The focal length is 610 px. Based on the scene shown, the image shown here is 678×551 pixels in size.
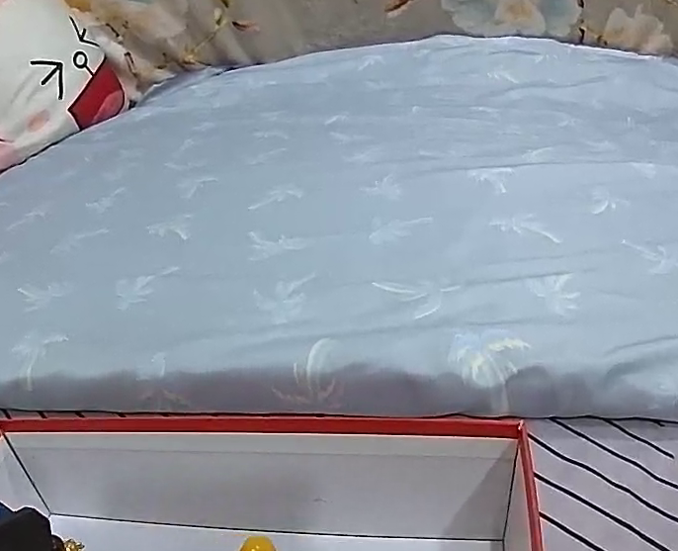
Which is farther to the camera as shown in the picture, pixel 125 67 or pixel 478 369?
pixel 125 67

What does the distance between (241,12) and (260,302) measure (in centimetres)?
78.8

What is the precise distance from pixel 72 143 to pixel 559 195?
665mm

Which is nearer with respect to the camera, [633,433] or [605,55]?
[633,433]

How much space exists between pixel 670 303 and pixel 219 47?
89.9 cm

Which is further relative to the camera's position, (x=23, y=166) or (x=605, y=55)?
(x=605, y=55)

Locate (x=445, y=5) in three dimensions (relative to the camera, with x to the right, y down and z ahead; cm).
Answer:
(18.4, -45.5, 94.0)

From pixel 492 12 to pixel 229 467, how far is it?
92.8 centimetres

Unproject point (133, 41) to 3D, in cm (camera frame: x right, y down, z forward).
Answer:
(-34.6, -44.3, 101.5)

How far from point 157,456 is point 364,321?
13.7 cm

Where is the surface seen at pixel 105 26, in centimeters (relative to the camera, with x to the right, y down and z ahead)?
(-39.4, -47.6, 99.6)

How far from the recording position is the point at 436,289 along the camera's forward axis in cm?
35.1

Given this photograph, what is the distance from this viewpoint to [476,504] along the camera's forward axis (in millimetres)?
225

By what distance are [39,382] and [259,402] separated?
0.137 metres

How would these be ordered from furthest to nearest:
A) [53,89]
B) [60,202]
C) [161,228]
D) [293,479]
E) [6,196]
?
[53,89], [6,196], [60,202], [161,228], [293,479]

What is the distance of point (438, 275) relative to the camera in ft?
1.200

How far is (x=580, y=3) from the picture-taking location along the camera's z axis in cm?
89.3

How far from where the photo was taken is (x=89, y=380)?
31.7 cm

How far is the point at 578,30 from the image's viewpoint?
0.925 metres

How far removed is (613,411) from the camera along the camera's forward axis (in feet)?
0.911

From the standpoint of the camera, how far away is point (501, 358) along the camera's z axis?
289 millimetres

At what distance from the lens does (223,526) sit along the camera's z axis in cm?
25.1

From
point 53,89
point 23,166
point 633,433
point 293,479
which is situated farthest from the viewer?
point 53,89
